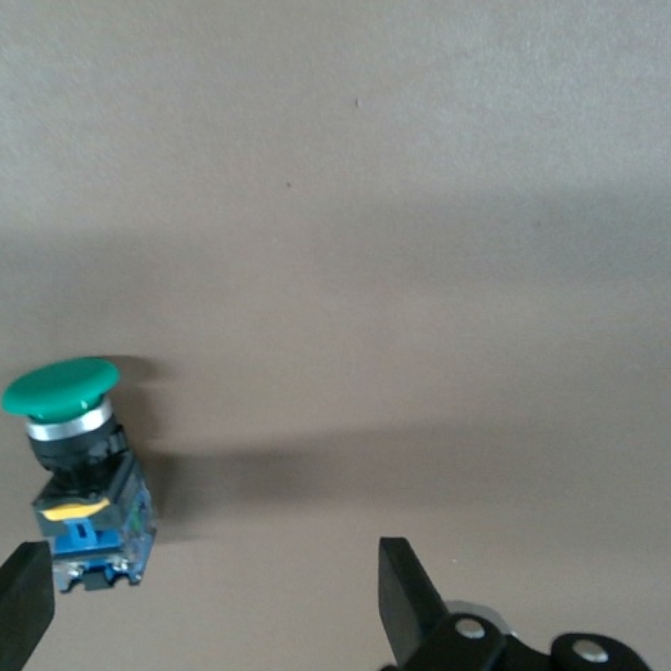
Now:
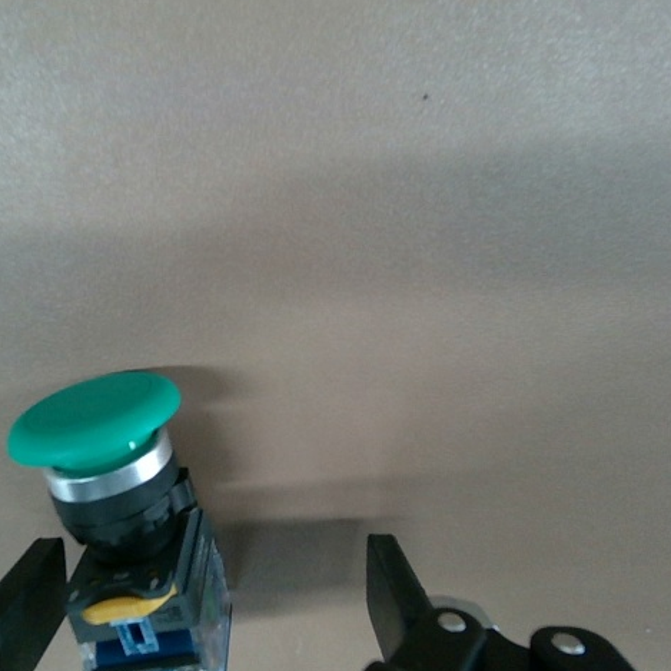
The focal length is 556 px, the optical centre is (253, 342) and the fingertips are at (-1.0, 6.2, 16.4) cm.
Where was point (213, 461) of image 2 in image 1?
[145, 423]
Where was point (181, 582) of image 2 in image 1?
[112, 496]
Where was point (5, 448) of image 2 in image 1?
out of view
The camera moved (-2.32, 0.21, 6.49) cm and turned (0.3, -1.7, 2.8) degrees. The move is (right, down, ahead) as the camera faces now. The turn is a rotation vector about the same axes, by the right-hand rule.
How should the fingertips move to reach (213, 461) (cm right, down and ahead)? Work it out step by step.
In image 1: (145, 423)
Lens distortion: small
With the camera's turn undone = (145, 423) rotated by (-0.3, 1.7, -2.8) degrees = (166, 430)
Disparity in x = 166 − 213 = -47 px
Pixels from centre = 166 − 253 = -87 px
Depth = (focal length × move right − pixels from centre × move ahead) / disparity = (556 × (-2.32) − (-87) × 6.49) / (-47) = (-1289.92 − (-564.63)) / (-47) = -725.29 / (-47) = 15.4 cm
Right of the camera = (x − centre x) × depth / focal length = (213 − 253) × 15.4 / 556 = -1.1 cm
Down from the camera = (y − centre y) × depth / focal length = (461 − 342) × 15.4 / 556 = 3.3 cm
From the fingertips = (right, down, depth) − fingertips = (-1.1, 3.3, 15.4) − (-1.0, 6.2, 16.4) = (-0.1, -2.9, -1.0) cm
Between the fingers? no
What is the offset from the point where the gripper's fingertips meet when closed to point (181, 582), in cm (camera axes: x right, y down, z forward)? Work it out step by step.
In image 1: (112, 496)
Lens distortion: small
With the camera's turn undone = (112, 496) rotated by (-0.3, 1.7, -2.8) degrees = (137, 504)
Disparity in y = 504 − 582 = -78 px
Pixels from centre = 504 − 342 = 162 px
Depth = (focal length × move down − pixels from centre × move ahead) / disparity = (556 × 0.21 − 162 × 6.49) / (-78) = (116.76 − 1051.38) / (-78) = -934.62 / (-78) = 12.0 cm
Right of the camera = (x − centre x) × depth / focal length = (181 − 253) × 12.0 / 556 = -1.6 cm
Down from the camera = (y − centre y) × depth / focal length = (582 − 342) × 12.0 / 556 = 5.2 cm
From the fingertips = (right, down, depth) − fingertips = (-1.6, 5.2, 12.0) − (-1.0, 6.2, 16.4) = (-0.6, -1.0, -4.4) cm
Between the fingers? maybe
